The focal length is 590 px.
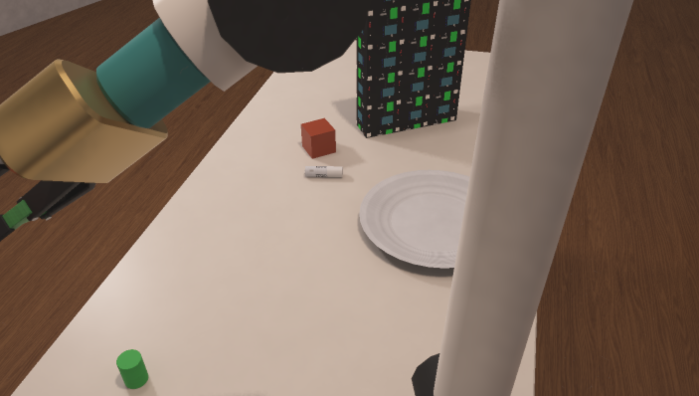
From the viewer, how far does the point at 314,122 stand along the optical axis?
1079 millimetres

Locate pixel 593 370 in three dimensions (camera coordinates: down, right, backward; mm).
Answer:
(467, 659, -1608)

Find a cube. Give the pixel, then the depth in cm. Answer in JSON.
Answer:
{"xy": [318, 138], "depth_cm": 105.2}

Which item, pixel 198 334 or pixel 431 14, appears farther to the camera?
pixel 431 14

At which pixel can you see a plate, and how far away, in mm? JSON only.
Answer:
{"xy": [417, 216], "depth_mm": 934}

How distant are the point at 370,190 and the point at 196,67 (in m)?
0.65

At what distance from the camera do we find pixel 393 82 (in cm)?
107.1

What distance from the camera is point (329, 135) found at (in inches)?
41.71

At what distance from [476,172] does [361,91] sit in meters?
0.75

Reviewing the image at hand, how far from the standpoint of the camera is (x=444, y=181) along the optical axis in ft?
3.25

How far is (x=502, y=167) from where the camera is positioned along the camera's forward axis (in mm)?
343

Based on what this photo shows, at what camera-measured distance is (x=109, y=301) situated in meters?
0.80

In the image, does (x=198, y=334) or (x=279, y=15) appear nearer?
(x=279, y=15)

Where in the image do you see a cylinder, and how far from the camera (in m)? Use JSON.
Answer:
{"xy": [132, 369], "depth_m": 0.668}

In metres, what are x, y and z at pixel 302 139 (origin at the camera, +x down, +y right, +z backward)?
(-0.108, -0.087, -1.091)

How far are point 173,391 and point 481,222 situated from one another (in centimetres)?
47.9

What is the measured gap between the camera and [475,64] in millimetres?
1372

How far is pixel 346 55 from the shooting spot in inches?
55.92

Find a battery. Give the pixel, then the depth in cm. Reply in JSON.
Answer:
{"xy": [323, 171], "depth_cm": 101.5}

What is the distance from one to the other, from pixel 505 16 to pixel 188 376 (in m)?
0.57

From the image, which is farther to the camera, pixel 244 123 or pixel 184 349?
pixel 244 123
